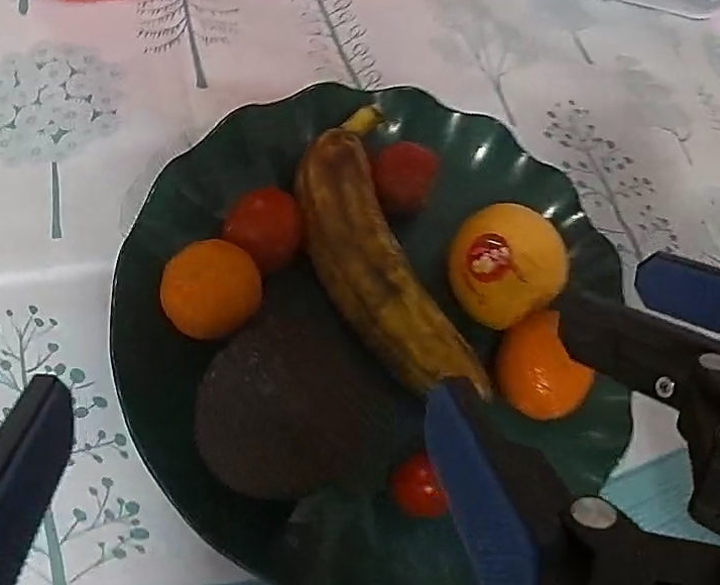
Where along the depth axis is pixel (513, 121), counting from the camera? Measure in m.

That's 0.355 meters.

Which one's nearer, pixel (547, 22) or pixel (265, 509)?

pixel (265, 509)

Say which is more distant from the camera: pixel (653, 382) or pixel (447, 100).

That's pixel (447, 100).

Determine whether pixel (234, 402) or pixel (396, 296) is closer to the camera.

Closer: pixel (234, 402)

